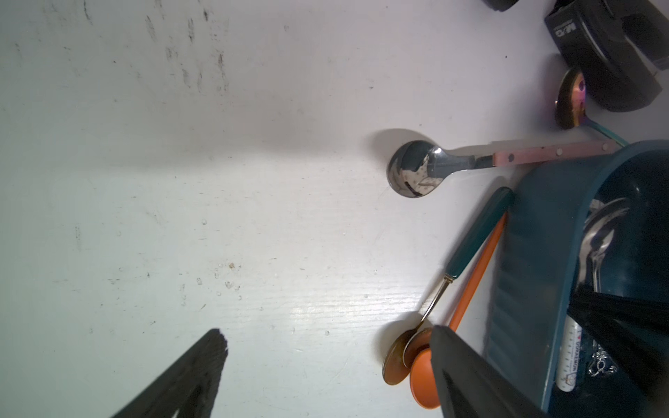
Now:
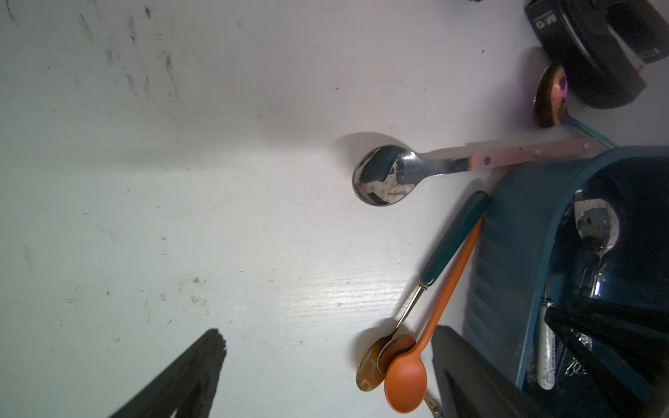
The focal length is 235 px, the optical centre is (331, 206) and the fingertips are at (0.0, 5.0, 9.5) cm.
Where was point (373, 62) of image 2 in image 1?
[405, 64]
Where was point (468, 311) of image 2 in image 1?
[492, 306]
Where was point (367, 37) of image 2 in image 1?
[400, 41]
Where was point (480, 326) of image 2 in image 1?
[507, 321]
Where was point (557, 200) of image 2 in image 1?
[585, 190]
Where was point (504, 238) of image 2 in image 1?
[529, 232]
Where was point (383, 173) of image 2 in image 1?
[415, 164]
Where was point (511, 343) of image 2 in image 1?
[541, 337]
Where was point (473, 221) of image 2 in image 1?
[498, 215]
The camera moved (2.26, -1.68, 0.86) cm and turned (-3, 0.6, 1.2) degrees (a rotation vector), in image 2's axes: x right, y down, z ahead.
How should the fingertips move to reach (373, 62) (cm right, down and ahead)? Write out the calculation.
In image 1: (405, 64)
Lens distortion: small
Without the rotation = (405, 64) rotated by (3, -0.6, -1.2) degrees = (402, 46)
Shift in x = 402 - 373 = 29 px
Pixels from centre = 402 - 331 = 71 px
Depth = (focal length * move right - pixels from centre * move ahead) / shift = (235 * 2.26 - 71 * 0.86) / 29 = (531.1 - 61.06) / 29 = 470.04 / 29 = 16.2 cm
Right of the camera: about 2.9 cm
Down from the camera: about -9.3 cm
From the fingertips = (right, down, depth) - fingertips = (2.9, -9.3, 16.2) - (0.0, 5.0, 9.5) = (2.9, -14.3, 6.7) cm
Is that point where the fingertips would close? no
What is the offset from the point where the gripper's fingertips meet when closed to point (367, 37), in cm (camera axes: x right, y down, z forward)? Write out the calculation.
In image 1: (400, 41)
Lens distortion: small
Without the rotation = (400, 41) rotated by (3, -0.6, -1.2) degrees = (396, 21)
Shift in x = 396 - 367 = 29 px
Pixels from centre = 396 - 331 = 65 px
Depth = (focal length * move right - pixels from centre * move ahead) / shift = (235 * 2.26 - 65 * 0.86) / 29 = (531.1 - 55.9) / 29 = 475.2 / 29 = 16.4 cm
Right of the camera: about 2.5 cm
Down from the camera: about -11.1 cm
From the fingertips = (right, down, depth) - fingertips = (2.5, -11.1, 16.4) - (0.0, 5.0, 9.5) = (2.5, -16.1, 6.9) cm
Is that point where the fingertips would close? no
